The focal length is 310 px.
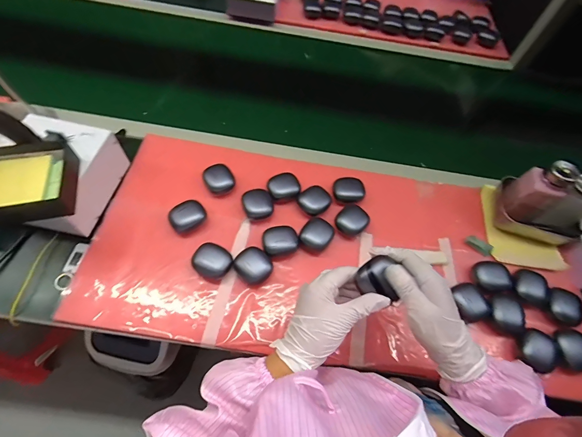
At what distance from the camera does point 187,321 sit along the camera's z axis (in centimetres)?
43.5

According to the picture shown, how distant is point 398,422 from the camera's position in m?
0.25

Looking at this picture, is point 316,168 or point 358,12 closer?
point 316,168

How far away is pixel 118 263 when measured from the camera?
1.556 ft

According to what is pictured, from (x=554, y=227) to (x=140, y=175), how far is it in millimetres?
731

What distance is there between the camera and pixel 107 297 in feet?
1.47

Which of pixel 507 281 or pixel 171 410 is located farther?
pixel 507 281

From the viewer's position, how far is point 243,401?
299 millimetres

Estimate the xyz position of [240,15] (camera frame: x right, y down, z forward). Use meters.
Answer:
(-0.138, -0.556, 0.841)

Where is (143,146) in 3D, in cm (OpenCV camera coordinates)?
(-27.8, -13.5, 57.9)

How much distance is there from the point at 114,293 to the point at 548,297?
66.3 centimetres

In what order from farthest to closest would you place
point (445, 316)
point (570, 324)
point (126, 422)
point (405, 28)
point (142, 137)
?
point (126, 422) > point (405, 28) > point (142, 137) > point (570, 324) > point (445, 316)

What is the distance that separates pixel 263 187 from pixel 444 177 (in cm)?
37.9

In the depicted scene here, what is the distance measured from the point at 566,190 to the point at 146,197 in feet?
2.21

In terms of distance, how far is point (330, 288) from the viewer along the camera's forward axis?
0.34 meters

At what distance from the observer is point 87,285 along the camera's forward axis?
452 millimetres

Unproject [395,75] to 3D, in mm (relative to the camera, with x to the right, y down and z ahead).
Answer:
(355, -487, 1043)

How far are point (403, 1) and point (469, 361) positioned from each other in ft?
3.74

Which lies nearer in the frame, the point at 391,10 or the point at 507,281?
the point at 507,281

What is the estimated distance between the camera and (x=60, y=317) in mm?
427

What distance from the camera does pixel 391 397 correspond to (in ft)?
0.94

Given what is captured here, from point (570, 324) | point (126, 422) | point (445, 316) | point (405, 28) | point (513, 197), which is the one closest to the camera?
point (445, 316)

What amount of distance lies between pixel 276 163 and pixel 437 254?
0.32 m
